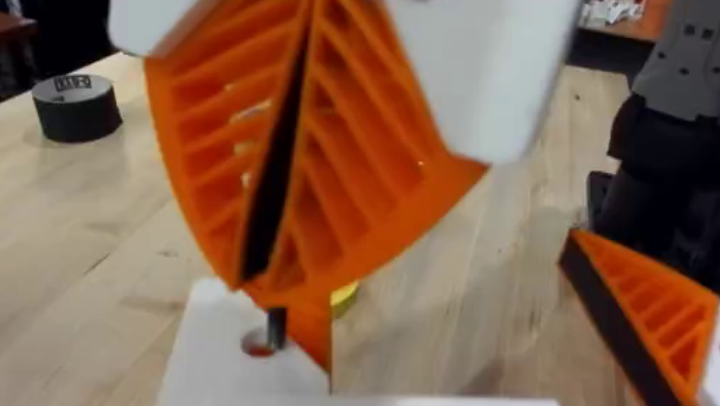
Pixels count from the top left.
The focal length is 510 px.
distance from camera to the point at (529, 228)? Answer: About 0.501 m.
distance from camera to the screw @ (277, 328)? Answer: About 0.121 m.
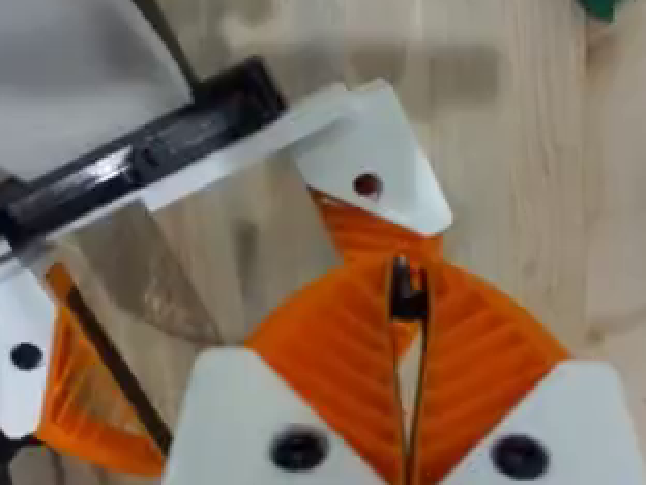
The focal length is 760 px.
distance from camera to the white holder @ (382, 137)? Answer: About 0.250 m.
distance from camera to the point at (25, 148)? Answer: About 0.218 m.
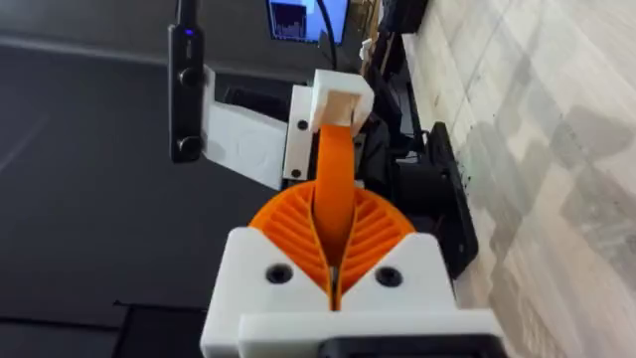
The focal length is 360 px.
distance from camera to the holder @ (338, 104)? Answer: About 0.220 m.
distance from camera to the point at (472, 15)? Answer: About 0.440 m.
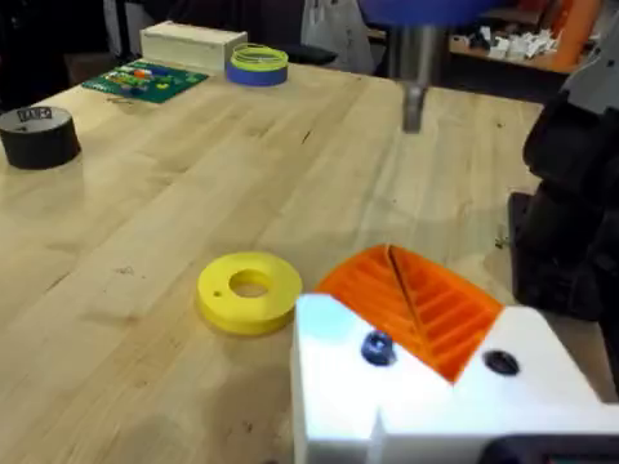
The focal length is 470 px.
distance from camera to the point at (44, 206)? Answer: About 0.489 m.
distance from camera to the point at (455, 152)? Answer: About 0.692 m.
